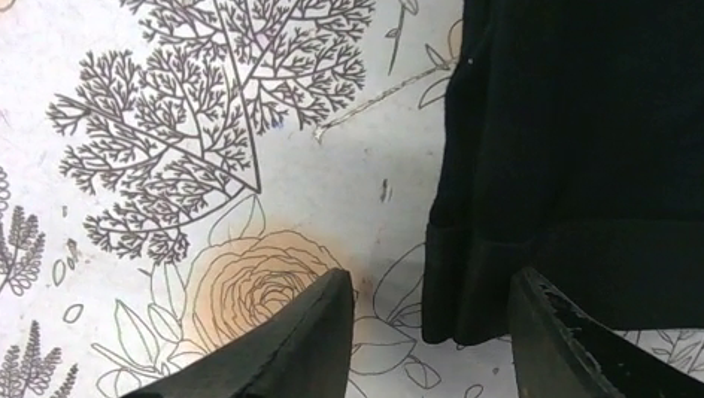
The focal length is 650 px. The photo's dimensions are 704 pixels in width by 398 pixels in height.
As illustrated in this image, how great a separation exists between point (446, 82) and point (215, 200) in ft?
0.196

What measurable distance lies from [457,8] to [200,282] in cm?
8.7

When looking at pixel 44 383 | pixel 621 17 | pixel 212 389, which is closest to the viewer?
pixel 212 389

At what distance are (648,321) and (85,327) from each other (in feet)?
0.449

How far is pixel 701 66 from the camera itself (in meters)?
0.139

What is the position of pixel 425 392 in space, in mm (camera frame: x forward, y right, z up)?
(162, 19, -49)

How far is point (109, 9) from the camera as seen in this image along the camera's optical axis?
0.478 ft

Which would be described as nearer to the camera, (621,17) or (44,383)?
(621,17)

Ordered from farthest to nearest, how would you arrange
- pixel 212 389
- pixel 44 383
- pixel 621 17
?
1. pixel 44 383
2. pixel 621 17
3. pixel 212 389

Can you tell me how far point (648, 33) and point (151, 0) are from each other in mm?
110

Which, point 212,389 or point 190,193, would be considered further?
point 190,193

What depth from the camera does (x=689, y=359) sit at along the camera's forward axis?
16.1cm

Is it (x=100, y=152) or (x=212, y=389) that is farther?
(x=100, y=152)

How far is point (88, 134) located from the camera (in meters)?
0.151

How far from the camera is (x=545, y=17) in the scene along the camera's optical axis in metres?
0.136

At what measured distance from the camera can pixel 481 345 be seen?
0.160 m

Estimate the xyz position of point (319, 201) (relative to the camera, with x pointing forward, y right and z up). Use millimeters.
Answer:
(153, -7, -1)

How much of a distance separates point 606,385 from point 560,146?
0.077m

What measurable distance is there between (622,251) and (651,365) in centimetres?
7.0

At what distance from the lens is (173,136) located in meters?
0.151

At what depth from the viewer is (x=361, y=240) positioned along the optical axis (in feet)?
0.509

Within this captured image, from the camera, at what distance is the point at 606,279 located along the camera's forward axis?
0.497 feet

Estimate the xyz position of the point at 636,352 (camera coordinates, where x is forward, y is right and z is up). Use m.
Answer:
(0.090, 0.042, -0.023)
